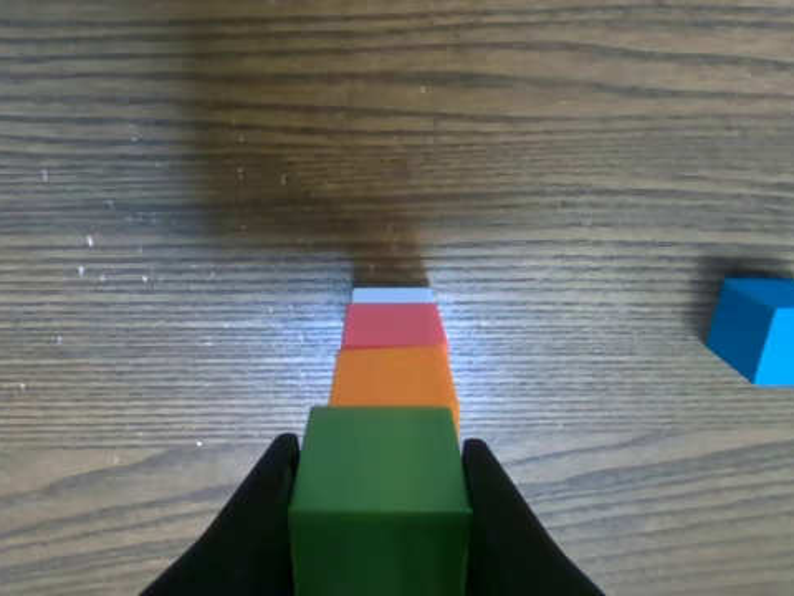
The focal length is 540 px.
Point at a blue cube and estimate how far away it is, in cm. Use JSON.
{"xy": [783, 328], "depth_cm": 15.8}
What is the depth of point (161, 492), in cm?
20.7
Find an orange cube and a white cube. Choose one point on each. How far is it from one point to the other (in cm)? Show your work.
Orange cube: pixel (394, 378), depth ≈ 11.5 cm
White cube: pixel (392, 298), depth ≈ 16.3 cm
Difference in the image plane ≈ 1.7 cm
Depth difference = 16.3 − 11.5 = 4.8 cm
Distance = √(difference in the image plane² + depth difference²) = √(1.7² + 4.8²) = 5.1 cm
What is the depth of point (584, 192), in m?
0.169
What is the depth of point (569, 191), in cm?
16.9
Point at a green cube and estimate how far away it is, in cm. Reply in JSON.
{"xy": [381, 504], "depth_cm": 7.6}
